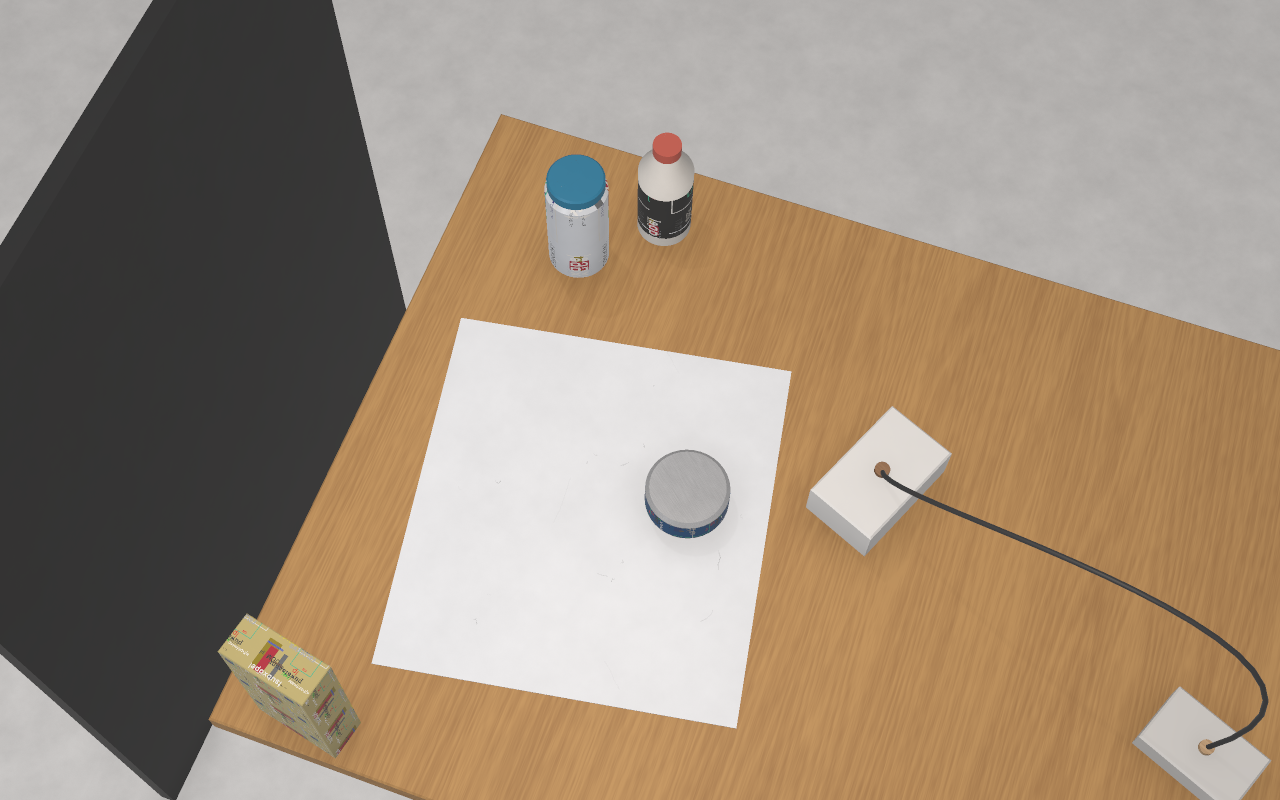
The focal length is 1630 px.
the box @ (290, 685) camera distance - 1.38 metres
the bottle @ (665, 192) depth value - 1.69 metres
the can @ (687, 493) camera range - 1.62 metres
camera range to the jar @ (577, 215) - 1.65 metres
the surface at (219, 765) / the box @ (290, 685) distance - 0.85 metres
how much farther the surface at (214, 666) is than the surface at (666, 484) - 0.49 metres
